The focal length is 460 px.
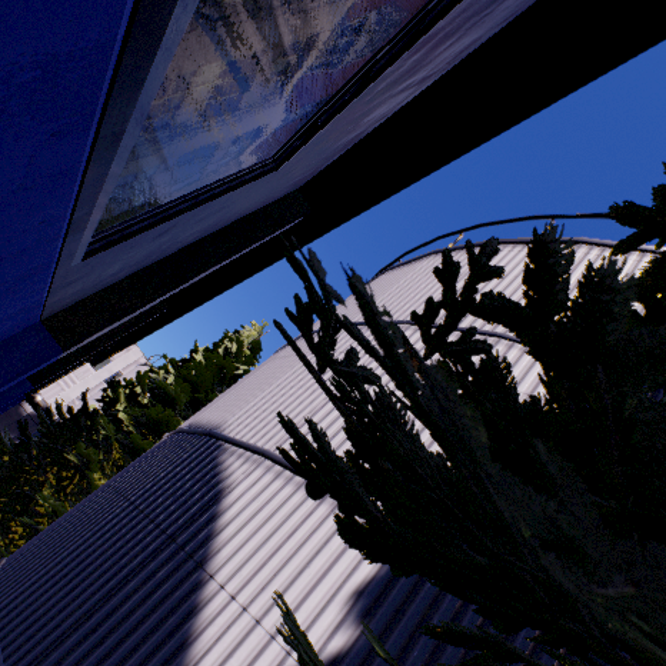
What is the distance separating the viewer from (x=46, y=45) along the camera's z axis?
1.37 metres

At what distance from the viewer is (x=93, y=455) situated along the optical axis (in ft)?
53.2

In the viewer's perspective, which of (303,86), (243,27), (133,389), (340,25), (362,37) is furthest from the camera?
(133,389)

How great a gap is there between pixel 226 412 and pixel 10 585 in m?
3.36

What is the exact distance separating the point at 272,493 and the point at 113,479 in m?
4.22

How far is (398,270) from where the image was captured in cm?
1046

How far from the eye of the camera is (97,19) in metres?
1.40

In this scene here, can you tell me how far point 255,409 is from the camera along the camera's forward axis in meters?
6.77

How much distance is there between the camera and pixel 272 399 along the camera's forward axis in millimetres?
6826

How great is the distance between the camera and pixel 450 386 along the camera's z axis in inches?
20.0

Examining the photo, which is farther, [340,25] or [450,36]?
[450,36]

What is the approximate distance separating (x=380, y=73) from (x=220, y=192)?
2099 millimetres

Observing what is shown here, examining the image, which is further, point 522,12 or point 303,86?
point 522,12

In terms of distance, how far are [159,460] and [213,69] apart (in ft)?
19.2

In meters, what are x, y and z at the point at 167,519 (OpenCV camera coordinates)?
(-1.87, 2.13, 5.13)

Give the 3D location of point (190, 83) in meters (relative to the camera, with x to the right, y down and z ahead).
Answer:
(-0.74, -1.30, 2.45)

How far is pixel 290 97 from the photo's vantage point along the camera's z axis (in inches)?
145

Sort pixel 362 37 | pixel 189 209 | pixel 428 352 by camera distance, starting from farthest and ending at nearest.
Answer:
pixel 189 209, pixel 362 37, pixel 428 352

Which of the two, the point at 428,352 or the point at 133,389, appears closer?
the point at 428,352

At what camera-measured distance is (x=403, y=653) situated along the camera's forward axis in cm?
331

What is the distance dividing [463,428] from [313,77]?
11.8 ft

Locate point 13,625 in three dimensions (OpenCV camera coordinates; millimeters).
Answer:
(-3266, 3001, 4596)

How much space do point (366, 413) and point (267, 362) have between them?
8.36m
